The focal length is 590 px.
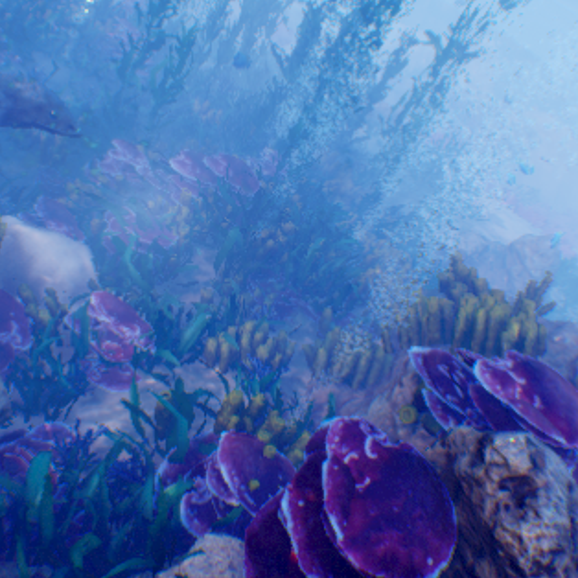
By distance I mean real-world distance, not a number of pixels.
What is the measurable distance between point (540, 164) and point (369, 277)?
24109mm

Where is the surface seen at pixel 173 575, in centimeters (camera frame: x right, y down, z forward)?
(-88, 208, 460)

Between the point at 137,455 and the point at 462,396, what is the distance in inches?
128

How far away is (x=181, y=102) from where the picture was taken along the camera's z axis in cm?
1458

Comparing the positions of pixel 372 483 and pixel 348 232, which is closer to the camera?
pixel 372 483

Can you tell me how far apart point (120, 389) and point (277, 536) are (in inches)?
162

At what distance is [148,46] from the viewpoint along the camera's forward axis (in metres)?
10.9

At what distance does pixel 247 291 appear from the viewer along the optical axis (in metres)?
9.53

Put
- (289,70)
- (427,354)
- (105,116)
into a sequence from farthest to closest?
(289,70) → (105,116) → (427,354)

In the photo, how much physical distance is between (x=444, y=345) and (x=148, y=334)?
3.50 meters

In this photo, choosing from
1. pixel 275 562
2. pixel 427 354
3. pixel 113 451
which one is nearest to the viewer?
pixel 275 562

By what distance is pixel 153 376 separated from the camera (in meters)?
7.44

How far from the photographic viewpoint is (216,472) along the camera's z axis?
5383mm

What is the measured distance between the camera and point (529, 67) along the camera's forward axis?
135 ft

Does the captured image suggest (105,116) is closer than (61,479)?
No

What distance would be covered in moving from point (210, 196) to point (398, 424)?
6.03 metres

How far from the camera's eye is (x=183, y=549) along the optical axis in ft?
16.5

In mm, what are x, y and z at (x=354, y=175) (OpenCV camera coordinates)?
(1799, -3301, 16689)

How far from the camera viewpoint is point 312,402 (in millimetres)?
7092

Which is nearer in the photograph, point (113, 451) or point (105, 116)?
point (113, 451)

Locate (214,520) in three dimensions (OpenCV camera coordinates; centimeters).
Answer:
(-67, 193, 528)

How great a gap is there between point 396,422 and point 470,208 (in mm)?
17174

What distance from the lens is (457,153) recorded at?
2335cm
